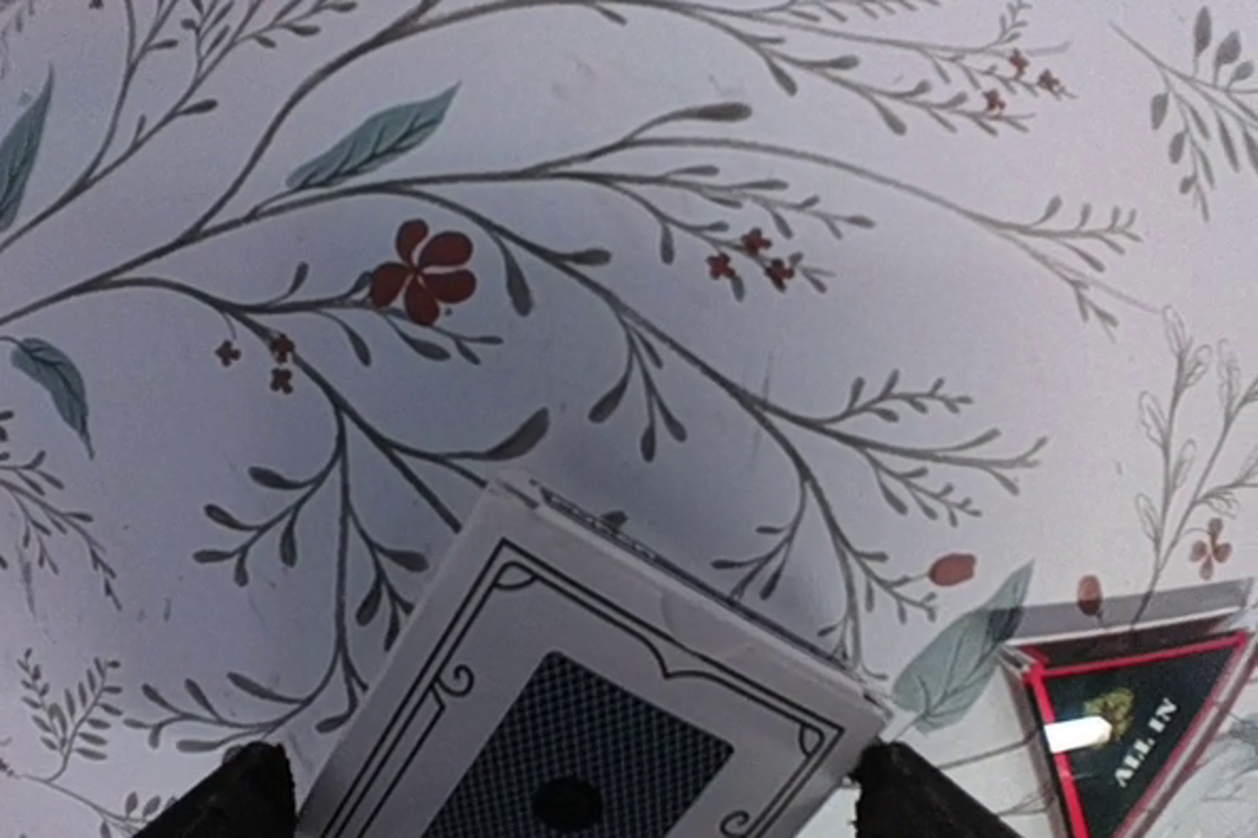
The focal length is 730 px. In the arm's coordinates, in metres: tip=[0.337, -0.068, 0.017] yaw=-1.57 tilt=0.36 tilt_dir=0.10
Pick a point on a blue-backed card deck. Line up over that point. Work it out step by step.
Blue-backed card deck: pixel (586, 749)
Spot straight below the gripper: (576, 771)
Gap right in the picture ≈ 0.001 m
Gap up in the picture ≈ 0.003 m
Picture right, in the arm's axes = (cos(yaw), sin(yaw)) = (cos(-1.57), sin(-1.57)) = (0.001, -1.000)
Picture up, in the arm's axes = (-sin(yaw), cos(yaw)) = (1.000, 0.001)
Move = gap right · picture right + gap up · picture up = 0.001 · (0.001, -1.000) + 0.003 · (1.000, 0.001) = (0.003, -0.001) m
New position = tip + move = (0.337, -0.068) + (0.003, -0.001) = (0.340, -0.069) m
Distance to move = √(0.003² + (-0.001)²) = 0.003 m
Lined up already (within 0.02 m)? 0.003 < 0.02, so yes
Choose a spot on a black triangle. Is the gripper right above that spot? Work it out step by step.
Black triangle: pixel (1157, 692)
Spot straight below the gripper: (576, 771)
Gap right in the picture ≈ 0.109 m
Gap up in the picture ≈ 0.000 m
Picture right, in the arm's axes = (cos(yaw), sin(yaw)) = (cos(-1.57), sin(-1.57)) = (0.001, -1.000)
Picture up, in the arm's axes = (-sin(yaw), cos(yaw)) = (1.000, 0.001)
Move = gap right · picture right + gap up · picture up = 0.109 · (0.001, -1.000) + 0.000 · (1.000, 0.001) = (0.000, -0.109) m
New position = tip + move = (0.337, -0.068) + (0.000, -0.109) = (0.337, -0.177) m
Distance to move = √(0.000² + (-0.109)²) = 0.109 m
Lined up (within 0.02 m)? 0.109 ≥ 0.02, so no
